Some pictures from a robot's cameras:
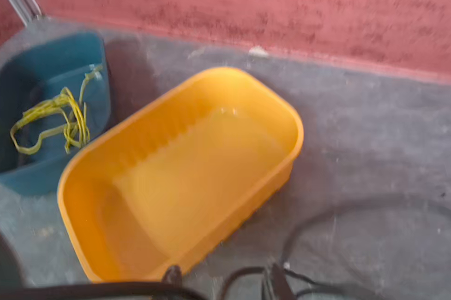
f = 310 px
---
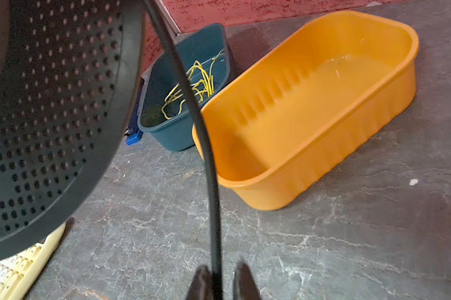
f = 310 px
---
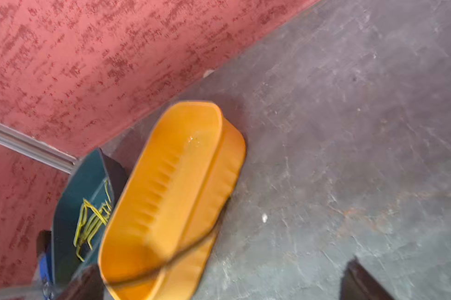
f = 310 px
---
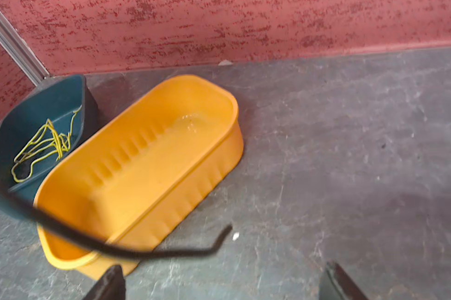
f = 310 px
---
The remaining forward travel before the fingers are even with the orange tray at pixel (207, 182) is 21.0 cm.
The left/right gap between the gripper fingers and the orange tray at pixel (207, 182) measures 0.8 cm left.
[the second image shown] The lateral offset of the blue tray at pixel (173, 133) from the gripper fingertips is 6.0 cm left.
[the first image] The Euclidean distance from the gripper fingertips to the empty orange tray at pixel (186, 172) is 28.8 cm.
